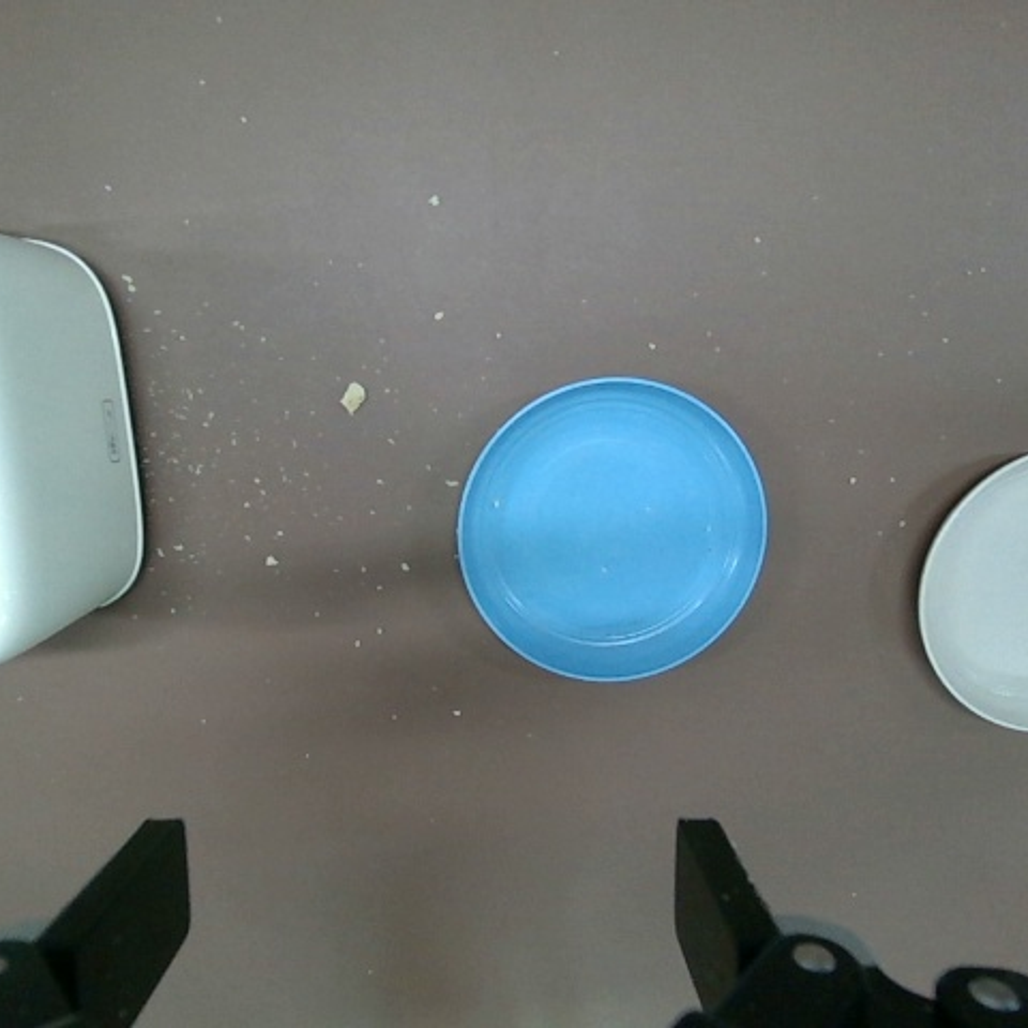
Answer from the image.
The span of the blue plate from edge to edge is 8 inches.
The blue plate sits 22 inches from the camera.
